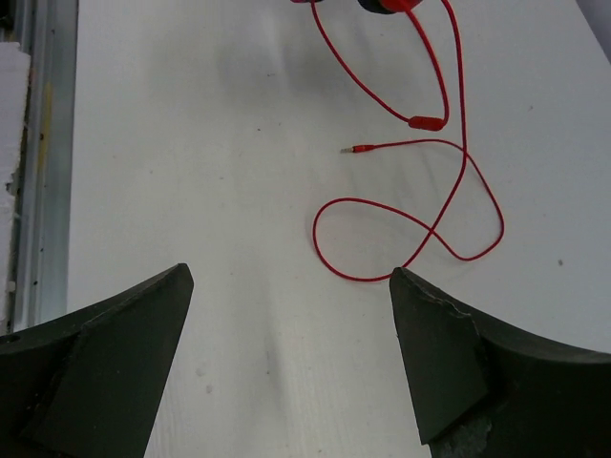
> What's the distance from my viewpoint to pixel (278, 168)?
38.0 cm.
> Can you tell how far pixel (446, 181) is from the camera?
About 41.2 cm from the camera.
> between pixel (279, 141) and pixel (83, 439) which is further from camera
It's pixel (279, 141).
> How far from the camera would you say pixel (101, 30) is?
Roughly 40.1 cm.
